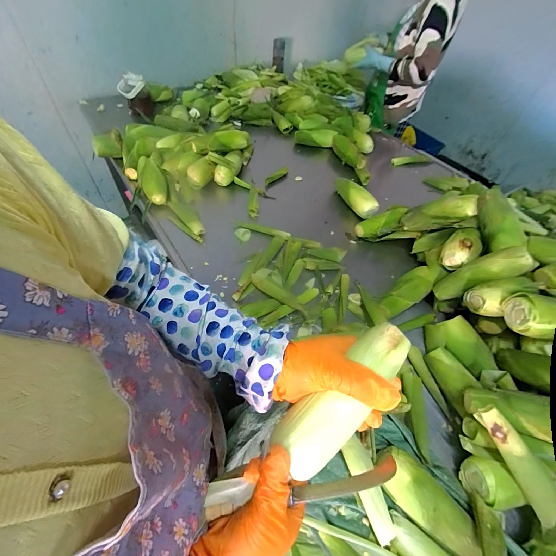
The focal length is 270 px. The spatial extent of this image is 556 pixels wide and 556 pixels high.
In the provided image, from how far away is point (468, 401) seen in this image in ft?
1.608

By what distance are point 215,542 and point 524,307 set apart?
1.926ft

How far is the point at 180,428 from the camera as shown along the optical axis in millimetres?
241

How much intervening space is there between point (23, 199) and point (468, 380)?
0.669 m

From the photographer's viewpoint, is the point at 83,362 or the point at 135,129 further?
the point at 135,129

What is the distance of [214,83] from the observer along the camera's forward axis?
1.470m

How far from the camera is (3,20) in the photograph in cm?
97.7

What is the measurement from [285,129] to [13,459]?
1.385m

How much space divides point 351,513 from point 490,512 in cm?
21.3

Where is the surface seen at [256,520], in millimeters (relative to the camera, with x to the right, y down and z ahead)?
(-20, 226, 249)

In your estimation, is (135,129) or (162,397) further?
(135,129)

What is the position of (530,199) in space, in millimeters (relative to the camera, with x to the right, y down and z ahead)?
(1810, -564, 1916)

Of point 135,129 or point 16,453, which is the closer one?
point 16,453

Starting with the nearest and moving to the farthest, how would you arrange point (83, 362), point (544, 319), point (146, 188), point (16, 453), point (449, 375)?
point (16, 453) < point (83, 362) < point (544, 319) < point (449, 375) < point (146, 188)

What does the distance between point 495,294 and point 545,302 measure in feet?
0.245

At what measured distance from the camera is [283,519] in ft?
0.842

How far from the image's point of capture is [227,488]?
0.914 feet

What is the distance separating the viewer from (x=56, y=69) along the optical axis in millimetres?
1126

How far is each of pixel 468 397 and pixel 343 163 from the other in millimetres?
944

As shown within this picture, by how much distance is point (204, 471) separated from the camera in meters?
0.286

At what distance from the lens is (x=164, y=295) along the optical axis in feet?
1.061

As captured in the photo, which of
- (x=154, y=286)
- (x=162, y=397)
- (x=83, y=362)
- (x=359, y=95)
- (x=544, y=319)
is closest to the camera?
(x=83, y=362)

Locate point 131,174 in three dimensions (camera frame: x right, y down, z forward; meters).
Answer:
(-0.493, -0.346, 0.897)
